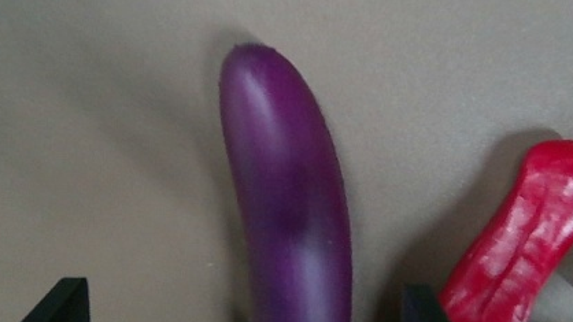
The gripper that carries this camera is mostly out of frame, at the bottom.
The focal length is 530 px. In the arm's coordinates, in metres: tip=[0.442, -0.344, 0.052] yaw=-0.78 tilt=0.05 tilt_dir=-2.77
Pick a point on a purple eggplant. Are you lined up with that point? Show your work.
Purple eggplant: pixel (280, 147)
Where the gripper would land: (252, 276)
Gap right in the image: about 0.012 m
Gap up in the image: about 0.048 m
Image right, in the arm's axes = (cos(yaw), sin(yaw)) = (cos(-0.78), sin(-0.78)) = (0.711, -0.703)
Image up, in the arm's axes = (-sin(yaw), cos(yaw)) = (0.703, 0.711)
Move = gap right * image right + gap up * image up = 0.012 * (0.711, -0.703) + 0.048 * (0.703, 0.711) = (0.042, 0.026) m
New position = tip + move = (0.442, -0.344) + (0.042, 0.026) = (0.484, -0.318) m
Distance to move = sqrt(0.042^2 + 0.026^2) = 0.049 m
Lined up (within 0.02 m)? 0.049 >= 0.02, so no
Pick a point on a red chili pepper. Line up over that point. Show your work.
Red chili pepper: pixel (490, 292)
Where the gripper would land: (252, 276)
Gap right in the image: about 0.088 m
Gap up in the image: about -0.011 m
Image right, in the arm's axes = (cos(yaw), sin(yaw)) = (cos(-0.78), sin(-0.78)) = (0.711, -0.703)
Image up, in the arm's axes = (-sin(yaw), cos(yaw)) = (0.703, 0.711)
Move = gap right * image right + gap up * image up = 0.088 * (0.711, -0.703) + (-0.011) * (0.703, 0.711) = (0.055, -0.070) m
New position = tip + move = (0.442, -0.344) + (0.055, -0.070) = (0.497, -0.414) m
Distance to move = sqrt(0.055^2 + (-0.070)^2) = 0.089 m
Lined up to begin with (within 0.02 m)? 0.089 >= 0.02, so no
